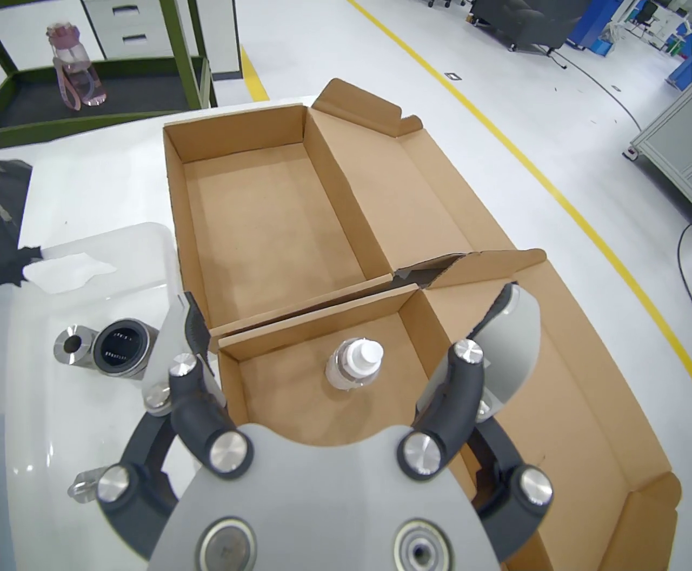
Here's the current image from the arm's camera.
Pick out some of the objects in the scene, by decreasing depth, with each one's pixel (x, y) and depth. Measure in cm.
1. white drawer cabinet: [123, 28]; 121.8 cm
2. gray metal cabinet: [122, 28]; 121.7 cm
3. cardboard box: [300, 230]; 37.3 cm
4. silver metal cylinder: [124, 348]; 24.2 cm
5. silver metal cylinder: [73, 346]; 24.1 cm
6. white plastic bottle: [356, 363]; 18.5 cm

